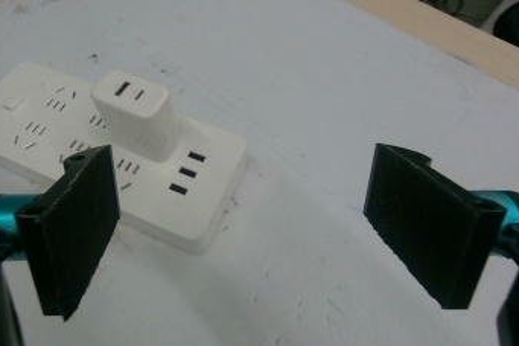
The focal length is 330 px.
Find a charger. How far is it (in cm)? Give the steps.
Position in the image: (136, 115)
Edge pixels: (92, 93), (179, 133)
Size in the image = sqrt((179 - 92)^2 + (133 - 93)^2) = 96 px
Physical size ≈ 6.0 cm
Depth = focal length * physical size / size in the image = 330 * 6.0 / 96 = 20.6 cm
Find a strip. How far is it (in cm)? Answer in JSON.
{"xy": [124, 157], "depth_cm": 23.6}
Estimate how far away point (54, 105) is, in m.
0.261
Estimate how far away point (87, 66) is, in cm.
32.4
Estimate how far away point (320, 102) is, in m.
0.293
